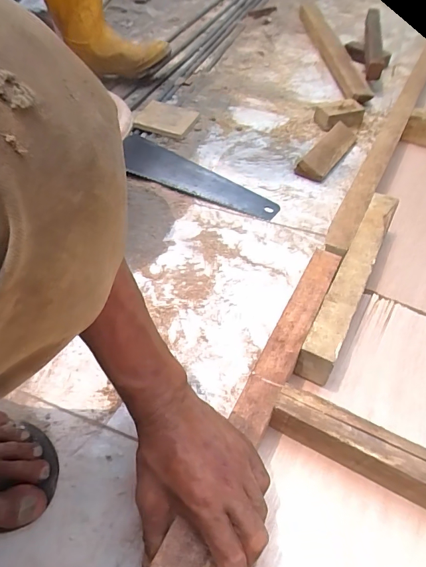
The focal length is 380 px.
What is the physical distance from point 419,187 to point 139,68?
771mm

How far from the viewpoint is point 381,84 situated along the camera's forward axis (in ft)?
3.363

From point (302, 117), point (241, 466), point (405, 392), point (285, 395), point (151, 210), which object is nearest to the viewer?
point (241, 466)

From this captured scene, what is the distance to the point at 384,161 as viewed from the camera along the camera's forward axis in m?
0.618

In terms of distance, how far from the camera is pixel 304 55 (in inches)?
47.65

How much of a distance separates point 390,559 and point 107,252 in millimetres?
374

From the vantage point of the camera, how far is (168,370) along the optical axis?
1.069ft

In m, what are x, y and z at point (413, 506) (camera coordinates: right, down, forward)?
(0.188, 0.209, 0.358)

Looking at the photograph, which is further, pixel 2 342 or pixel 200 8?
pixel 200 8

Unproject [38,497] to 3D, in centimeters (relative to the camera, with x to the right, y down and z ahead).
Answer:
(-16.6, 20.4, 36.5)

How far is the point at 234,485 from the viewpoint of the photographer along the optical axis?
29.6 cm

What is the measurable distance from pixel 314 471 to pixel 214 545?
0.150 m

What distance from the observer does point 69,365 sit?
0.480m

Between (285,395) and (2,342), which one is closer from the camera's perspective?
(2,342)

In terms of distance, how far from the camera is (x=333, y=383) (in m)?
0.443

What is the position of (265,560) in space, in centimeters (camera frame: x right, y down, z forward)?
(4.7, 24.4, 33.8)

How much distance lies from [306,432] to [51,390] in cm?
29.7

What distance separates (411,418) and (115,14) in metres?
1.617

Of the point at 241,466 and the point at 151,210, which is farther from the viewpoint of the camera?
the point at 151,210

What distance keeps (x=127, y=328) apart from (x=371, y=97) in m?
0.889

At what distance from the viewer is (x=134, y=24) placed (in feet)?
4.781

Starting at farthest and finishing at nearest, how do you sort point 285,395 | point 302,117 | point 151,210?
point 302,117 → point 151,210 → point 285,395

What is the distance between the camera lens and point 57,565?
1.146 feet
